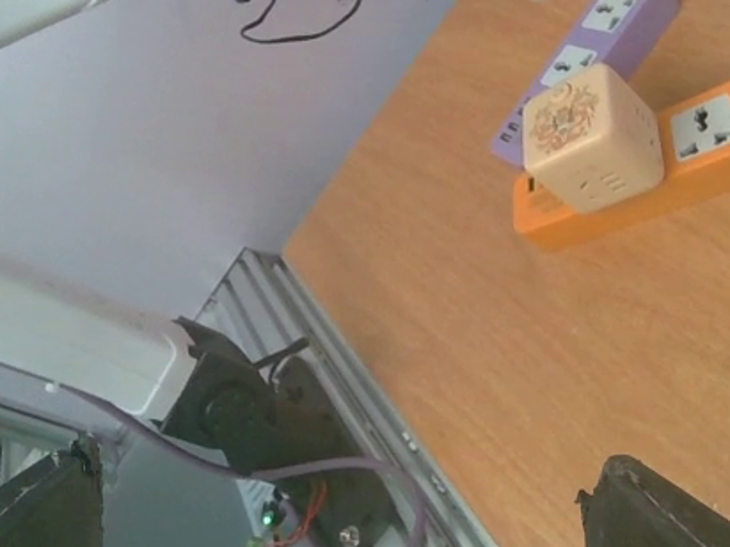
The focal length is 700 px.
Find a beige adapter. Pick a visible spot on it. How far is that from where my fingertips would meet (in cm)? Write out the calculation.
Where the fingertips would meet: pixel (343, 491), depth ~ 9.5 cm
Beige adapter: pixel (590, 134), depth ~ 36.4 cm
Ahead = object depth - fingertip depth = 36.4 - 9.5 = 26.9 cm
Right of the fingertips ~ 13.0 cm
Down from the fingertips ~ -9.1 cm
Total distance = sqrt(ahead**2 + right**2 + down**2) = sqrt(26.9**2 + 13.0**2 + (-9.1)**2) = 31.2 cm
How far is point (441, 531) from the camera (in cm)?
43.8
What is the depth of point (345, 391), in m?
0.57
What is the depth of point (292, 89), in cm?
74.8
